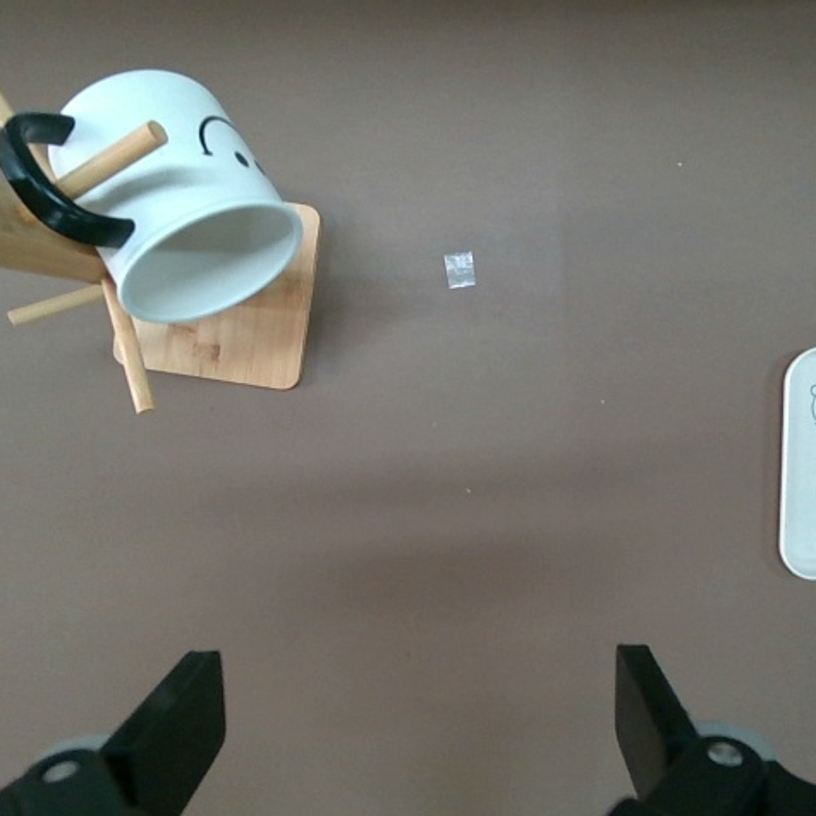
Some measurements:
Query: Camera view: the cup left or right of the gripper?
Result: left
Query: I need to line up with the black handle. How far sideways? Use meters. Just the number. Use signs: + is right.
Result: -0.147
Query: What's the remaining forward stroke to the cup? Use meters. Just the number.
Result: 0.139
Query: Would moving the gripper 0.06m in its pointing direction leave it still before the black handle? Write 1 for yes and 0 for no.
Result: 1
